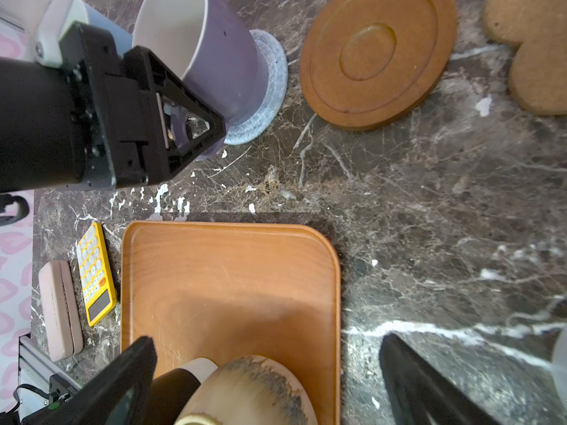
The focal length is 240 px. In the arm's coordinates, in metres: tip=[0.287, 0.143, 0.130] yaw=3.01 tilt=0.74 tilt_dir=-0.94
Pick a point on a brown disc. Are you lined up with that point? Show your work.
Brown disc: pixel (377, 46)
Going straight down, the gripper lands at: (336, 287)
Offset right in the picture ≈ 0.033 m
Offset up in the picture ≈ 0.171 m
Picture right, in the arm's axes = (cos(yaw), sin(yaw)) = (cos(3.01), sin(3.01)) = (-0.991, 0.131)
Picture up, in the arm's axes = (-sin(yaw), cos(yaw)) = (-0.131, -0.991)
Move = offset right × picture right + offset up × picture up = 0.033 × (-0.991, 0.131) + 0.171 × (-0.131, -0.991) = (-0.055, -0.165) m
New position = tip + move = (0.287, 0.143) + (-0.055, -0.165) = (0.232, -0.022) m
Distance to move = √((-0.055)² + (-0.165)²) = 0.174 m
Lined up (within 0.02 m)? 0.174 ≥ 0.02, so no
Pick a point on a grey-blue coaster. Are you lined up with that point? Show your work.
Grey-blue coaster: pixel (245, 131)
Going straight down, the gripper lands at: (336, 287)
Offset right in the picture ≈ -0.091 m
Offset up in the picture ≈ 0.134 m
Picture right, in the arm's axes = (cos(yaw), sin(yaw)) = (cos(3.01), sin(3.01)) = (-0.991, 0.131)
Picture up, in the arm's axes = (-sin(yaw), cos(yaw)) = (-0.131, -0.991)
Move = offset right × picture right + offset up × picture up = -0.091 × (-0.991, 0.131) + 0.134 × (-0.131, -0.991) = (0.073, -0.145) m
New position = tip + move = (0.287, 0.143) + (0.073, -0.145) = (0.360, -0.002) m
Distance to move = √(0.073² + (-0.145)²) = 0.162 m
Lined up (within 0.02 m)? 0.162 ≥ 0.02, so no
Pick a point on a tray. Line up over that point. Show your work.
Tray: pixel (231, 289)
Going straight down, the gripper lands at: (336, 287)
Offset right in the picture ≈ -0.113 m
Offset up in the picture ≈ -0.019 m
Picture right, in the arm's axes = (cos(yaw), sin(yaw)) = (cos(3.01), sin(3.01)) = (-0.991, 0.131)
Picture up, in the arm's axes = (-sin(yaw), cos(yaw)) = (-0.131, -0.991)
Move = offset right × picture right + offset up × picture up = -0.113 × (-0.991, 0.131) + (-0.019) × (-0.131, -0.991) = (0.114, 0.004) m
New position = tip + move = (0.287, 0.143) + (0.114, 0.004) = (0.401, 0.147) m
Distance to move = √(0.114² + 0.004²) = 0.114 m
Lined up before moving (within 0.02 m)? 0.114 ≥ 0.02, so no
